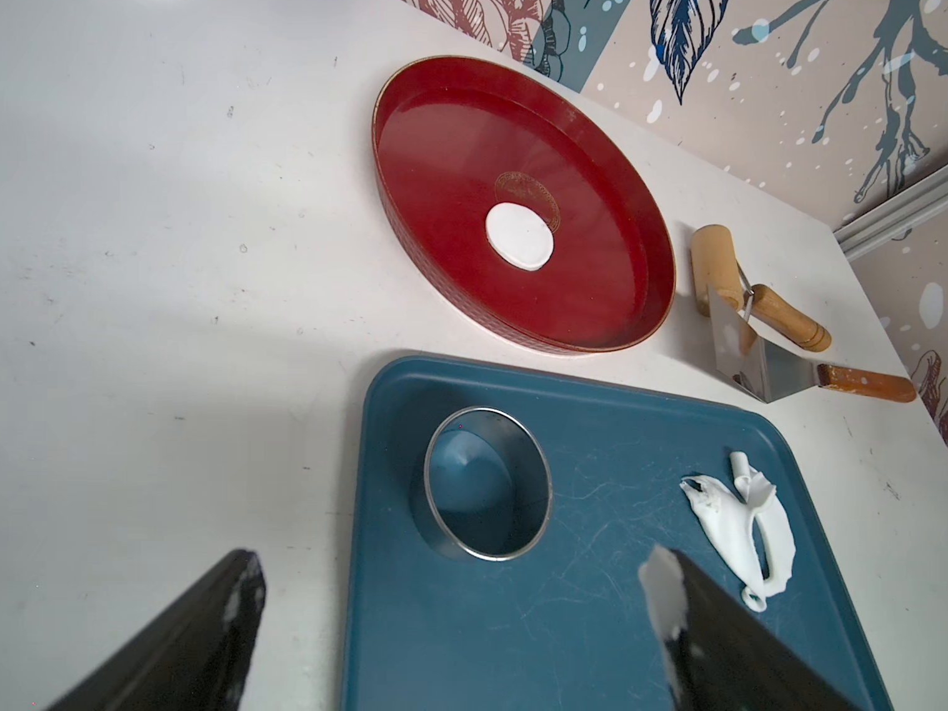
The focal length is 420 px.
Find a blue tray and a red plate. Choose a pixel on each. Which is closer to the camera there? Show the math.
Blue tray: pixel (527, 634), depth ≈ 22.0 cm
Red plate: pixel (477, 139), depth ≈ 39.9 cm
Compare the depths: 22.0 < 39.9
Closer to the camera: blue tray
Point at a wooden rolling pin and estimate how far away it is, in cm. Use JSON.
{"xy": [715, 262], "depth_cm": 42.7}
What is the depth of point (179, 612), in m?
0.07
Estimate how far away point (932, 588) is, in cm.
39.5
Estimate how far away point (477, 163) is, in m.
0.38
